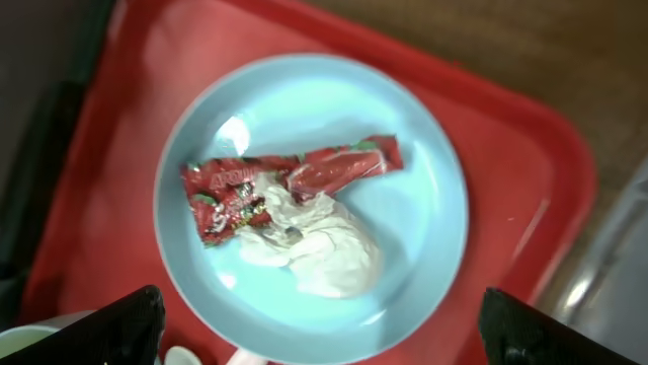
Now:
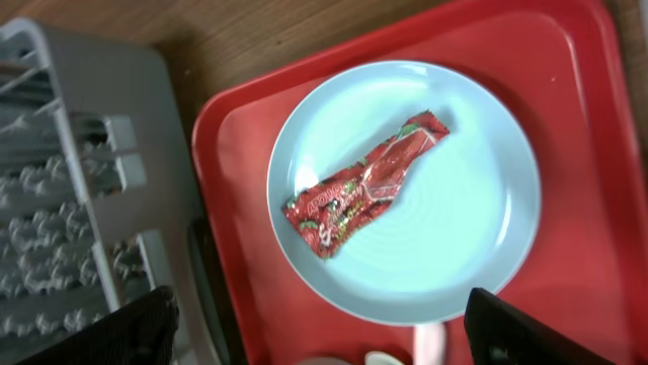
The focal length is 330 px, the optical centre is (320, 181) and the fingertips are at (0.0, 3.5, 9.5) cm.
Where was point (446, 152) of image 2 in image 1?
[388, 188]
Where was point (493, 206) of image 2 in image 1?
[393, 281]
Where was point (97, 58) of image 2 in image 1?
out of view
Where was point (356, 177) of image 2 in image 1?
[285, 171]
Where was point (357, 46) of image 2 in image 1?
[374, 44]
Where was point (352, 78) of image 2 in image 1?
[348, 72]
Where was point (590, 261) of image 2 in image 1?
out of view
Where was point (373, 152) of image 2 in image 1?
[316, 152]
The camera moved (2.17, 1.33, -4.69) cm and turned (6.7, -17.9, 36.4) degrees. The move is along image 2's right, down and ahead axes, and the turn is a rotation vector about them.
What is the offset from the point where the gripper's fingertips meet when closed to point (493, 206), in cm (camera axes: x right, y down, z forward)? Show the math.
Match in image 1: (393, 281)
Lens distortion: small
Corrected for the turn = (393, 281) rotated by (-6.7, 17.9, -36.4) degrees = (583, 229)
Shift in x = 583 - 493 = 90 px
Pixels from centre = 583 - 320 = 263 px
Depth = (focal length * move right - pixels from centre * move ahead) / shift = (330 * 2.17 - 263 * (-4.69)) / 90 = (716.1 - (-1233.47)) / 90 = 1949.57 / 90 = 21.7 cm
Right of the camera = (x - centre x) * depth / focal length = (493 - 320) * 21.7 / 330 = 11.4 cm
Down from the camera = (y - centre y) * depth / focal length = (206 - 181) * 21.7 / 330 = 1.6 cm
Offset = (right, down, depth) - fingertips = (11.4, 1.6, 21.7) - (0.0, 3.5, 9.5) = (11.4, -1.9, 12.2) cm
Between the fingers? no
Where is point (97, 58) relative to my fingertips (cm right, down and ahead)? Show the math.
Match in image 1: out of view, so can't triangulate
Depth by eye ≈ 24.3 cm
Right of the camera ≈ -16.7 cm
Down from the camera ≈ -9.2 cm
Offset = (right, down, depth) - fingertips = (-16.7, -9.2, 24.3) - (0.0, 3.5, 9.5) = (-16.7, -12.7, 14.8) cm
Between the fingers? no
